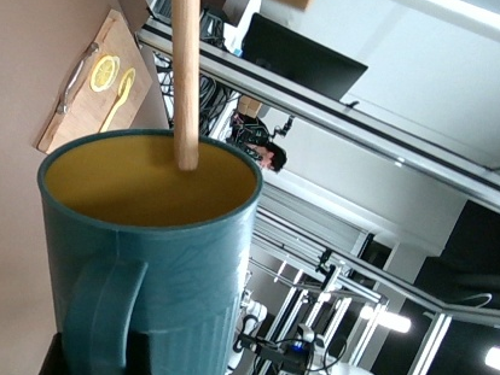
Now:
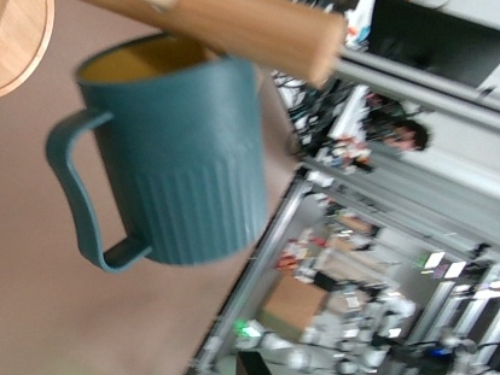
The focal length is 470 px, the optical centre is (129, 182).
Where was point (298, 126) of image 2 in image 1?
hidden
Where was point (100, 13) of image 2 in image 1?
out of view
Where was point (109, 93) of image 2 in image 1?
moved
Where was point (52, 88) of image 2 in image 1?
out of view
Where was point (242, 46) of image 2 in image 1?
out of view
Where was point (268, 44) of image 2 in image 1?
out of view
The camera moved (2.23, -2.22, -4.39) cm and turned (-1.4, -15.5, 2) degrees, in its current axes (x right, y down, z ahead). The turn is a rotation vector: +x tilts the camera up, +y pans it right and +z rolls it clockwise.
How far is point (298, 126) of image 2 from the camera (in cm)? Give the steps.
In image 1: hidden, so can't triangulate
Depth ≈ 154.9 cm
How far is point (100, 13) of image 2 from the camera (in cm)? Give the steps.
In image 1: out of view, so can't triangulate
Depth ≈ 49.9 cm
